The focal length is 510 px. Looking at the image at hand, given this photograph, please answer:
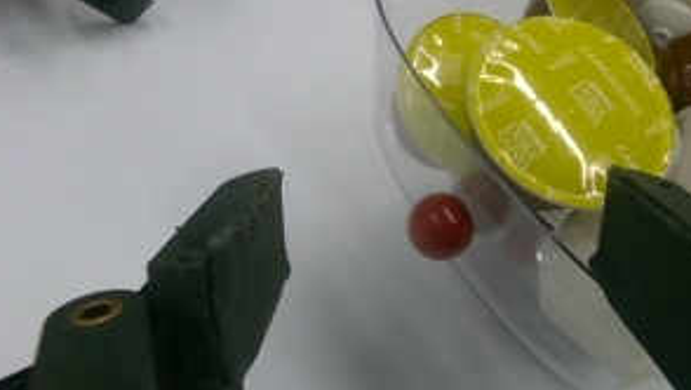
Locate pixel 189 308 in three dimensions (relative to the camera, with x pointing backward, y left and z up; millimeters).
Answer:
(-70, 20, -15)

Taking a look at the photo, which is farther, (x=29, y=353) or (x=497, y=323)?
(x=497, y=323)

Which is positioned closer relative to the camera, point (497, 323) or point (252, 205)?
point (252, 205)

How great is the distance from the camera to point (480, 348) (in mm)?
241

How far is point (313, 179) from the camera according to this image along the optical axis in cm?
28.4

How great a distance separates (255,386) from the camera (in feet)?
0.729

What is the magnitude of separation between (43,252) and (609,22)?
0.840 feet

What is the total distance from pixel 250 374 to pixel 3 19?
0.265 m

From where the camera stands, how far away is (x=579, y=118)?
4.98 inches

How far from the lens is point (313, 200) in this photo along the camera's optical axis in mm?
276

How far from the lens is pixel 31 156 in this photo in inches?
10.66

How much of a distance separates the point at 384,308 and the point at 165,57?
20.5cm

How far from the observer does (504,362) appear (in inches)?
9.37

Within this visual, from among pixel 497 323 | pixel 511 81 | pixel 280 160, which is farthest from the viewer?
pixel 280 160

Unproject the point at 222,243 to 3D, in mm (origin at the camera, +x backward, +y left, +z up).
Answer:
(-73, 17, -7)

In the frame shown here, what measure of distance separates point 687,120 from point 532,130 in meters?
0.066

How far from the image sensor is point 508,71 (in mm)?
130

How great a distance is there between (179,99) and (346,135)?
9.9 cm

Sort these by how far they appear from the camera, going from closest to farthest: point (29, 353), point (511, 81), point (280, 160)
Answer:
1. point (511, 81)
2. point (29, 353)
3. point (280, 160)

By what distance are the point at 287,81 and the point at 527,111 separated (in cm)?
22.0

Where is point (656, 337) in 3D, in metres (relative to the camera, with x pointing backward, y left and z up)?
(-0.077, -0.049, -0.023)

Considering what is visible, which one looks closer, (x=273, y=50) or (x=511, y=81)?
(x=511, y=81)

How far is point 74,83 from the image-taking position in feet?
0.987
